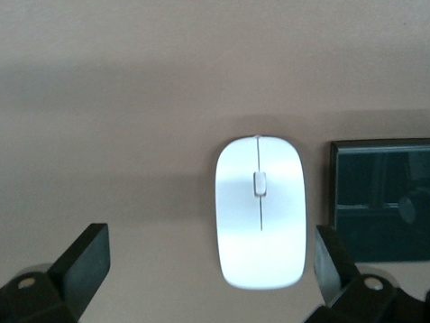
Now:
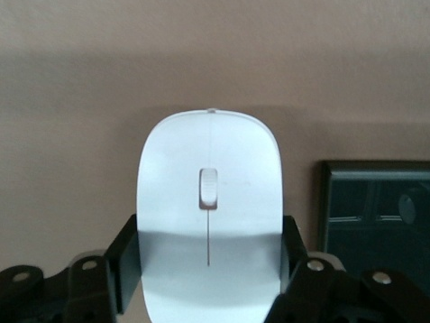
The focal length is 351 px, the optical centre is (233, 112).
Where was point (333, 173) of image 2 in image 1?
[339, 149]
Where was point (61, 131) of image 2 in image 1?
[128, 126]
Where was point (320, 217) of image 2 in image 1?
[330, 189]
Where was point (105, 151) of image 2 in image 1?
[162, 140]
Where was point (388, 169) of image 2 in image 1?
[380, 144]
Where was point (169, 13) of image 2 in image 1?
[210, 34]
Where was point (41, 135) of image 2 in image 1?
[113, 131]
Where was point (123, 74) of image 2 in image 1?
[175, 81]
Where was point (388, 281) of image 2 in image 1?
on the gripper
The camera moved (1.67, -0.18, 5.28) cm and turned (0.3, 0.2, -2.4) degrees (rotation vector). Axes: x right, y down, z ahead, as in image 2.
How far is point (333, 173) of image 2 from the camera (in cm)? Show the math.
In image 1: (339, 149)
Lens distortion: small
With the camera's turn undone = (339, 149) rotated by (-0.3, -0.2, 2.4) degrees = (336, 155)
Parallax in y = 155 - 173 = -18 px
Pixels from centre = 155 - 112 = 43 px
Depth = (focal length * move down - pixels from centre * move ahead) / parallax = (351 * (-0.18) - 43 * 5.28) / (-18) = (-63.18 - 227.04) / (-18) = -290.22 / (-18) = 16.1 cm
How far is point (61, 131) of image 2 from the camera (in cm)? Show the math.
In image 1: (128, 126)
Lens distortion: small
With the camera's turn undone = (128, 126) rotated by (-0.3, -0.2, 2.4) degrees = (126, 123)
Parallax in x = 126 - 61 = 65 px
Pixels from centre = 126 - 233 = -107 px
Depth = (focal length * move right - pixels from centre * move ahead) / parallax = (351 * 1.67 - (-107) * 5.28) / 65 = (586.17 - (-564.96)) / 65 = 1151.13 / 65 = 17.7 cm
